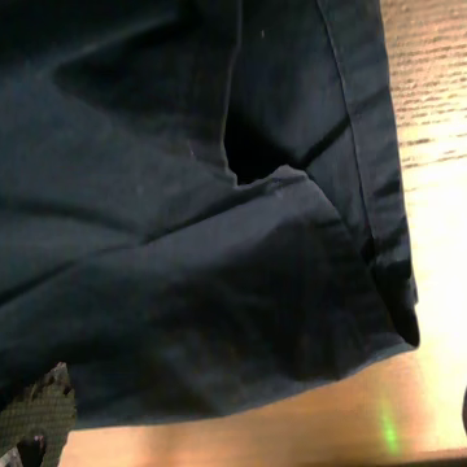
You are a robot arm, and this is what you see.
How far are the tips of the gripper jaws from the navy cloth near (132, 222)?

Something like 3.8 in.

